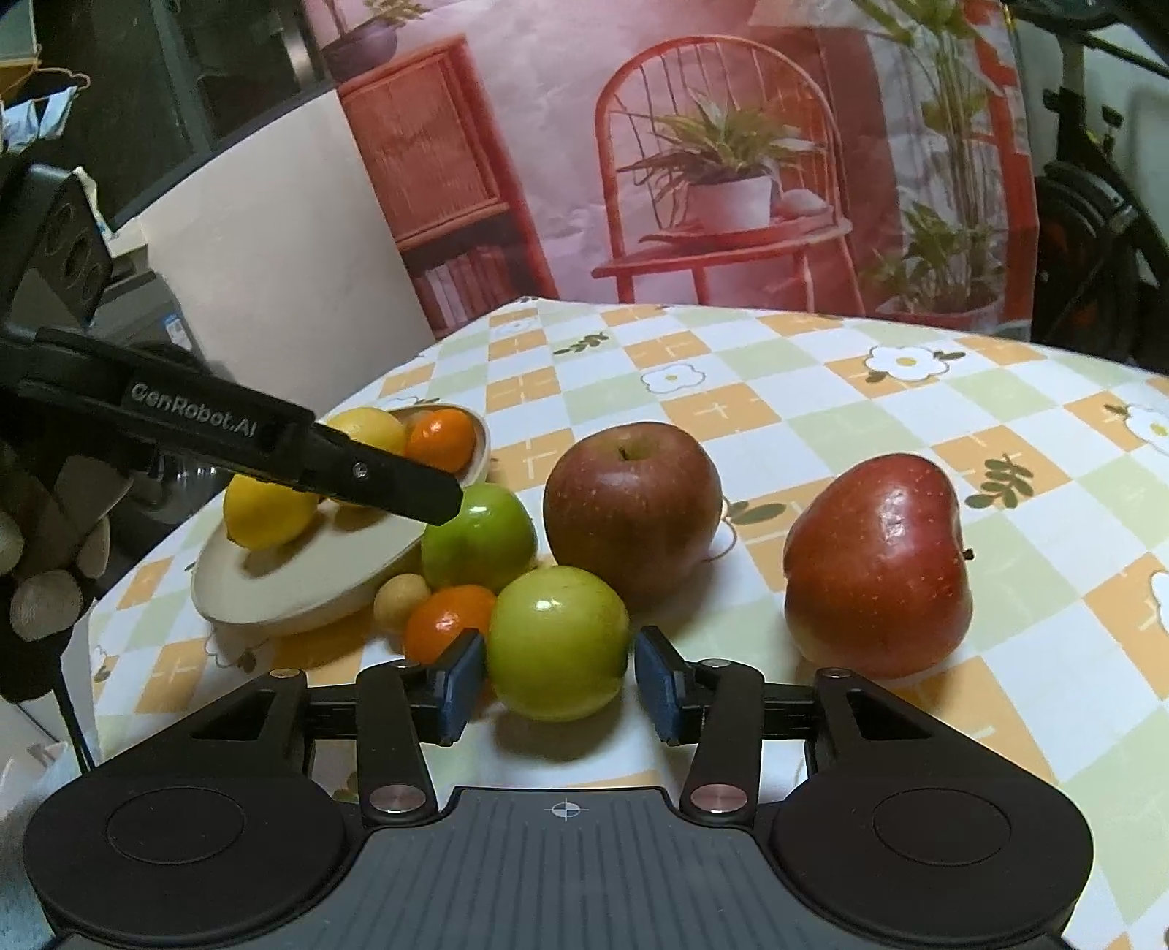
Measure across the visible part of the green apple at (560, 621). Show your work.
Physical span ≈ 4.0 cm
Opposite edges: (546, 721), (569, 567)
Span in the image = √((569 − 546)² + (721 − 567)²) = 156 px
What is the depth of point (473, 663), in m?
0.121
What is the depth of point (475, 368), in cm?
46.7
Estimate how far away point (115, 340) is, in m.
0.796
